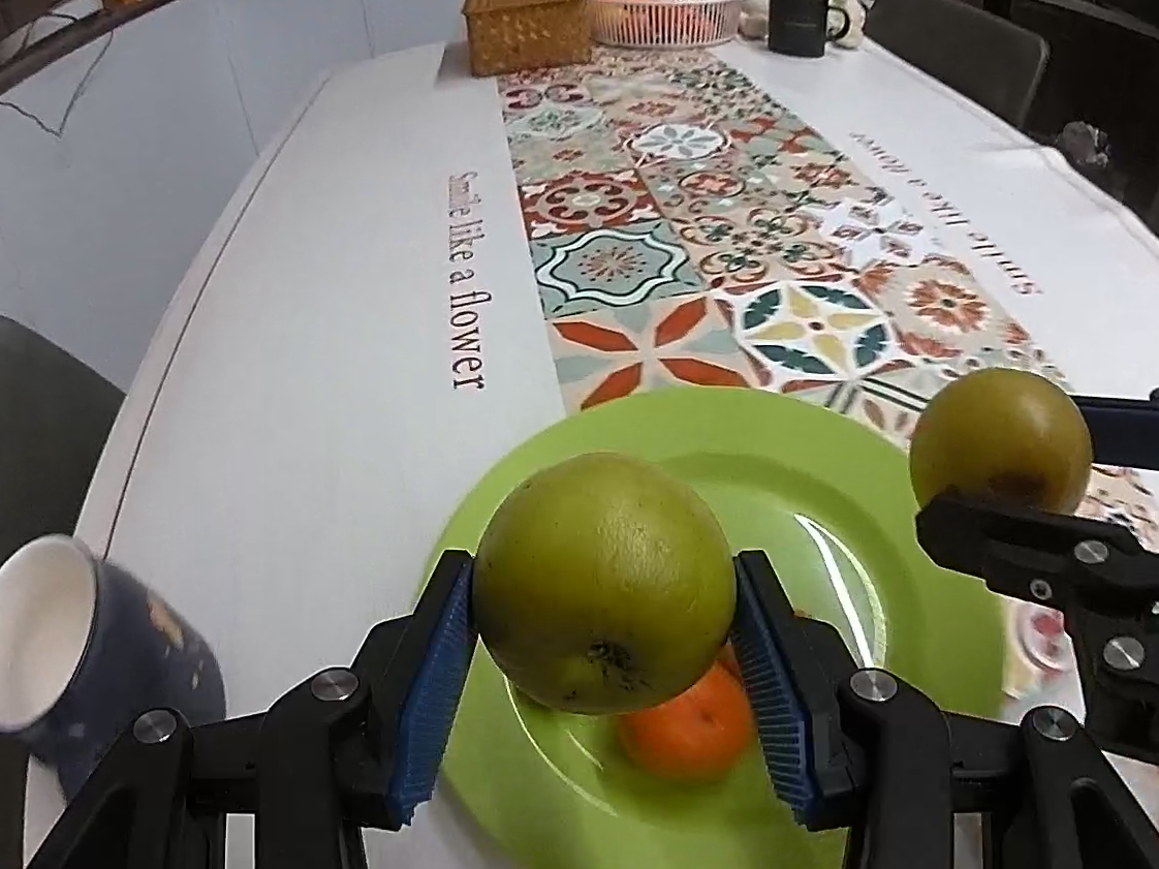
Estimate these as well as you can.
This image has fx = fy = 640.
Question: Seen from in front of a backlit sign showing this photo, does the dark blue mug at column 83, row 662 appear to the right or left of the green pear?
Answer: left

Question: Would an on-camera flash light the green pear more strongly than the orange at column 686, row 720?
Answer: yes

